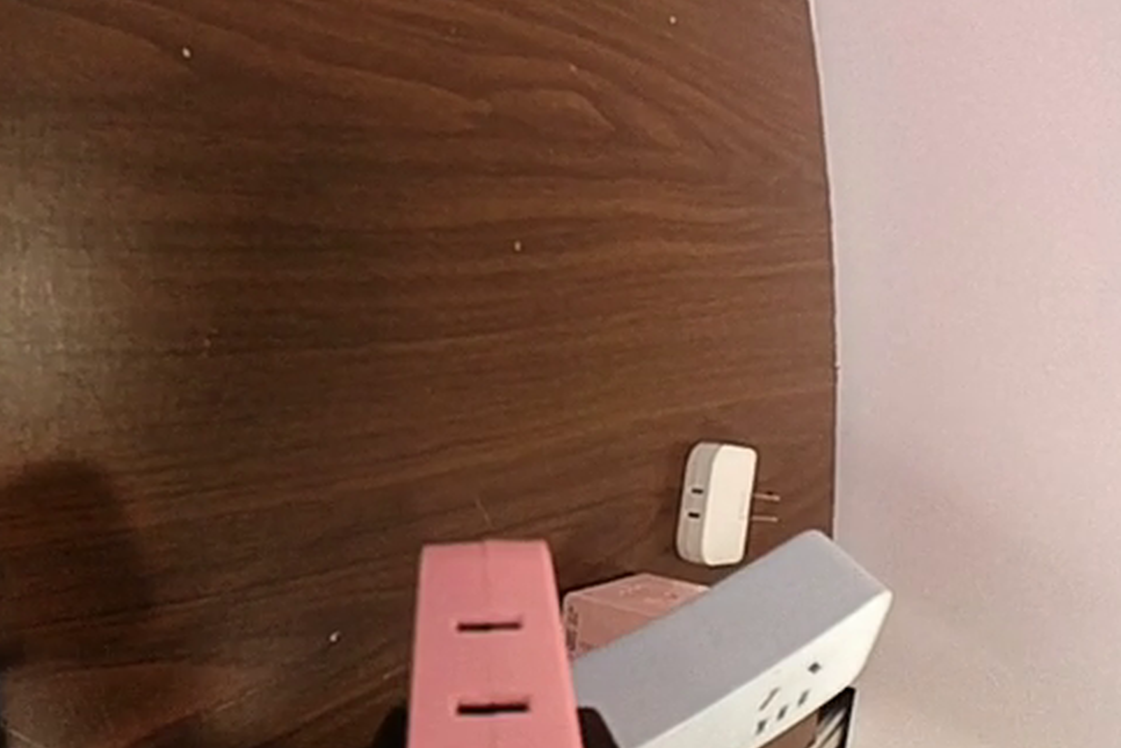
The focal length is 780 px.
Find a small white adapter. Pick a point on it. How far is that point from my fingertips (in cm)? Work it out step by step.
Where the fingertips would meet: pixel (494, 742), depth: about 9.3 cm
Small white adapter: pixel (722, 470), depth: about 39.6 cm
Forward = object depth - fingertip depth = 39.6 - 9.3 = 30.3 cm
Right of the fingertips: about 12.4 cm
Down from the fingertips: about 1.7 cm
Total distance = sqrt(forward^2 + right^2 + down^2) = sqrt(30.3^2 + 12.4^2 + 1.7^2) = 32.8 cm
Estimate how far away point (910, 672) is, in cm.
55.8
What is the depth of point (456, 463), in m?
0.284
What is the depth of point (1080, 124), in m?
0.452
